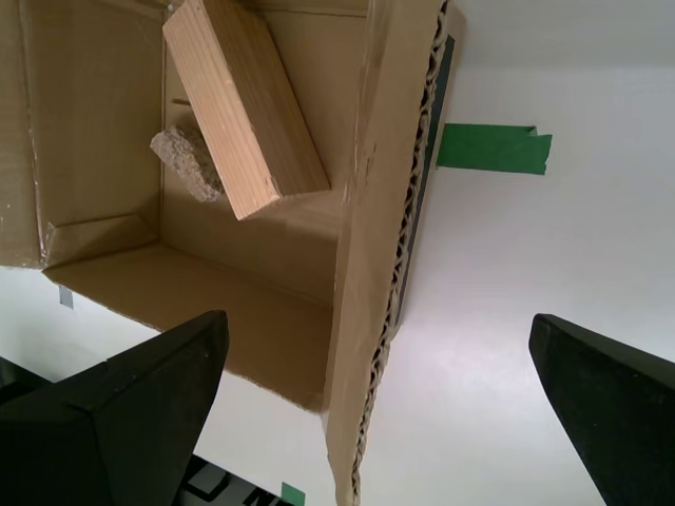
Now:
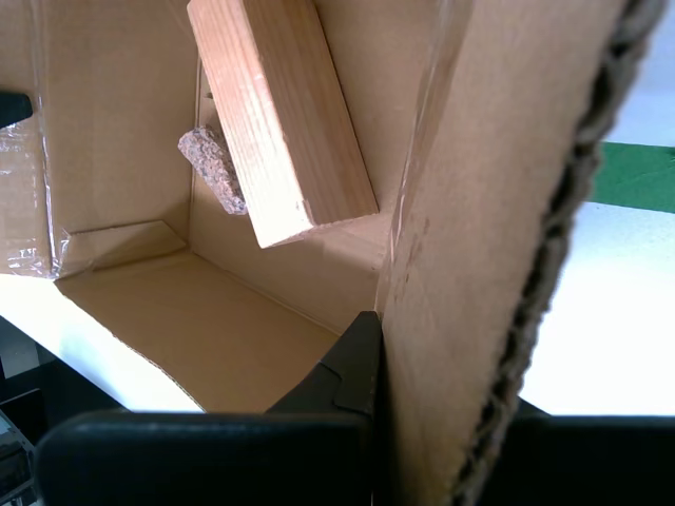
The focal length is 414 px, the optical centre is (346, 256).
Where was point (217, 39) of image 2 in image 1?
[191, 52]
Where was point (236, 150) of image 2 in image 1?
[212, 141]
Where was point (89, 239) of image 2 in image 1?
[72, 231]
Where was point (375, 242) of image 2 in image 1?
[329, 215]
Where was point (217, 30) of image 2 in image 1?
[191, 45]
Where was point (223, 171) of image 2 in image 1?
[194, 163]
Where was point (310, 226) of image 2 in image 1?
[278, 197]
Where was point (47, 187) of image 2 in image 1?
[36, 183]
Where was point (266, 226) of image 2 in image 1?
[241, 200]
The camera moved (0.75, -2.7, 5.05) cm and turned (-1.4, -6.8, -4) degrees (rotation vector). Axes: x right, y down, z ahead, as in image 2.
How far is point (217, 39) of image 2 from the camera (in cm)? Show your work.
In image 1: (191, 52)
Lens distortion: small
Corrected for the turn = (191, 52) rotated by (1.4, 6.8, 4) degrees = (258, 38)
Shift in x = 258 − 217 = 41 px
Pixels from centre = 258 − 346 = -88 px
Depth = (focal length × move right − pixels from centre × move ahead) / shift = (414 × 0.75 − (-88) × 5.05) / 41 = (310.5 − (-444.4)) / 41 = 754.9 / 41 = 18.4 cm
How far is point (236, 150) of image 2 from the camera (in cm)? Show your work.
In image 1: (212, 141)
Lens distortion: small
Corrected for the turn = (212, 141) rotated by (1.4, 6.8, 4) degrees = (272, 126)
Shift in x = 272 − 236 = 36 px
Pixels from centre = 272 − 346 = -74 px
Depth = (focal length × move right − pixels from centre × move ahead) / shift = (414 × 0.75 − (-74) × 5.05) / 36 = (310.5 − (-373.7)) / 36 = 684.2 / 36 = 19.0 cm
